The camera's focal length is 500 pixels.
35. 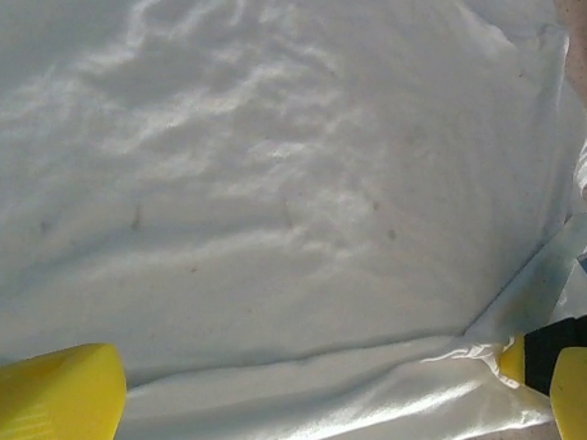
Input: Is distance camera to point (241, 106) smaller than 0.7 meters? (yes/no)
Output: Yes
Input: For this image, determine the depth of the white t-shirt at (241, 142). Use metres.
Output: 0.293 meters
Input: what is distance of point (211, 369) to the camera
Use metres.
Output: 0.277 meters
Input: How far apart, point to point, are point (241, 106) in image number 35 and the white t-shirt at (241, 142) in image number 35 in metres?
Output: 0.022 meters
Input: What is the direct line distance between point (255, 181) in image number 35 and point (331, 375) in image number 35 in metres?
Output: 0.131 meters
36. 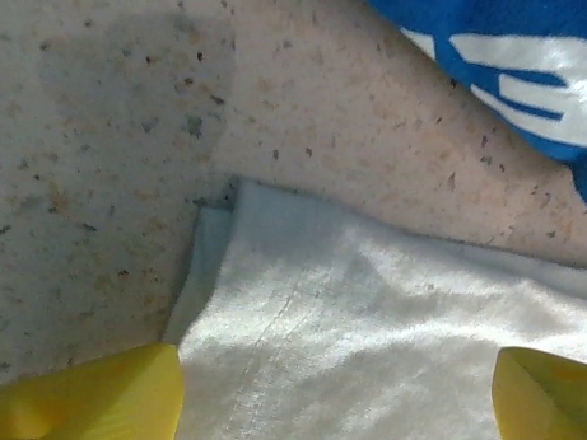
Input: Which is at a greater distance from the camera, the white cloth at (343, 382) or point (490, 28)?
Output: The white cloth at (343, 382)
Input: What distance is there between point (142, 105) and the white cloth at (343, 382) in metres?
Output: 0.077 meters
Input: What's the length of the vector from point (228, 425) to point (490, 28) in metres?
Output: 0.098 meters
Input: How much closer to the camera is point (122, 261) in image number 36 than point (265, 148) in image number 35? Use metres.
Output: 0.201 meters
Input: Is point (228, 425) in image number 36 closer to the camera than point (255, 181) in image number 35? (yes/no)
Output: Yes
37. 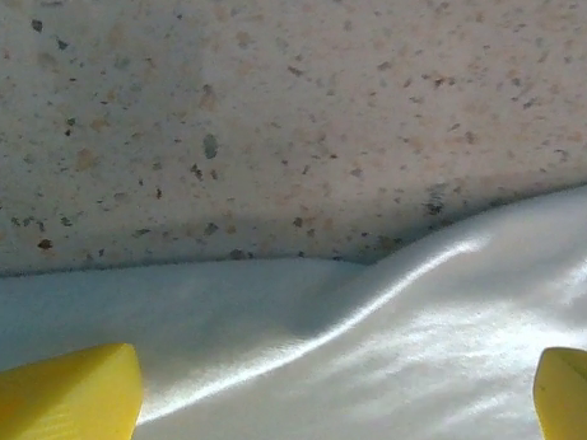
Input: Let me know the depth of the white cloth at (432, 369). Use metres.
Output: 0.153 meters
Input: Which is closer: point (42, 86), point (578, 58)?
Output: Point (42, 86)
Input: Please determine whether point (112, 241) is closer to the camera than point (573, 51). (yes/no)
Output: Yes
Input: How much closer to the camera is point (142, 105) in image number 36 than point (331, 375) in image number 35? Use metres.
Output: 0.223 meters
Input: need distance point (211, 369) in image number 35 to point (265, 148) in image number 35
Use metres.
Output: 0.130 meters
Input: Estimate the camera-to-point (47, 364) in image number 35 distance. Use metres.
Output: 0.087 meters
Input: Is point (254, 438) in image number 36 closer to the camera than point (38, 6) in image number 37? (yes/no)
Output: No
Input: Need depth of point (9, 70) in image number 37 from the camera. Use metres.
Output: 0.099 meters
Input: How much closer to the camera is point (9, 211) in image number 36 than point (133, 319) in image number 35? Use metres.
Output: 0.165 meters
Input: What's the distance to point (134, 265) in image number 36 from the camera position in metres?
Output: 0.101 meters
